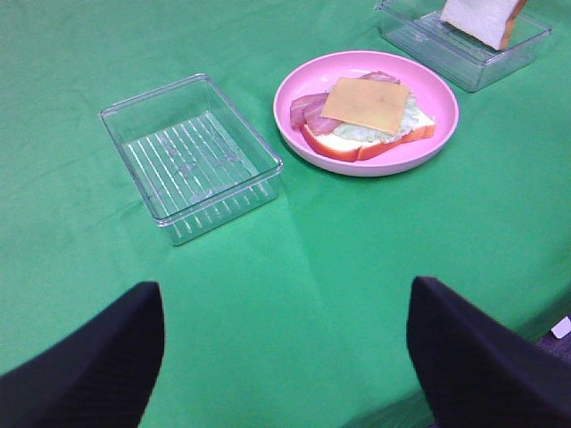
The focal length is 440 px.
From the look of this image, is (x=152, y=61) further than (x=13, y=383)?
Yes

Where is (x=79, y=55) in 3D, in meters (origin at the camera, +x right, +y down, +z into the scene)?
(-0.304, -0.207, 0.663)

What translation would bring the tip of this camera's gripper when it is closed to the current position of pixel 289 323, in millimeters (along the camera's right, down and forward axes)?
(5, 78, 254)

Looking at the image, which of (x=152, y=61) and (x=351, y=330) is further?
(x=152, y=61)

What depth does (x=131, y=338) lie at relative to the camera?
0.318 ft

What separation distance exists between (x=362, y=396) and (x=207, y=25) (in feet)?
1.94

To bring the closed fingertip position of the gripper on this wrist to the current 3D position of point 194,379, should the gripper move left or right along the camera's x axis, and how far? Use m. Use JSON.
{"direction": "left", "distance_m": 0.070}

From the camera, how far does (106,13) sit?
29.32 inches

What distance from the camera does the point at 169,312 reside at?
0.39 meters

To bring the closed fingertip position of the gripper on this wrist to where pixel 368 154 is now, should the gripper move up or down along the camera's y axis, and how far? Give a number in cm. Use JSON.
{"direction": "up", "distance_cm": 7.5}

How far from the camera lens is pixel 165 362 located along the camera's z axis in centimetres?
35.8

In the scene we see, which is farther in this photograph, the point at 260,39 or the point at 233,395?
the point at 260,39

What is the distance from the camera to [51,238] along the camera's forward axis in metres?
0.44

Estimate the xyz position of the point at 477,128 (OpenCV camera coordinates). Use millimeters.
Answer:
(228, -77, 521)

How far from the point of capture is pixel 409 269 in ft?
1.32

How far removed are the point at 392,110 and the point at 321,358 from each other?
285 millimetres

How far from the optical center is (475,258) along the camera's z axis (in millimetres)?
408

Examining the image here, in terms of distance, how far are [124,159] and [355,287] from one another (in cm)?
26.5

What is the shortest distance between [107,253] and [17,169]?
0.592ft

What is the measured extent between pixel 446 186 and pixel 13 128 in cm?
52.5

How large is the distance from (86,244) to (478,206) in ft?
1.29

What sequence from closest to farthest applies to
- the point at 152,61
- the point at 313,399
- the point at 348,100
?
the point at 313,399
the point at 348,100
the point at 152,61

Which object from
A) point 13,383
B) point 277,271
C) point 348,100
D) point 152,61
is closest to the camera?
point 13,383

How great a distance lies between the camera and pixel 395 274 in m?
0.40

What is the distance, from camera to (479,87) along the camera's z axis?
22.20 inches

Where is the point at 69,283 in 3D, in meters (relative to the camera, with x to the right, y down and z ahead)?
(-0.198, 0.082, 0.410)

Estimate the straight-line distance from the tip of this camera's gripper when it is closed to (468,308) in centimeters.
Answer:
4.7
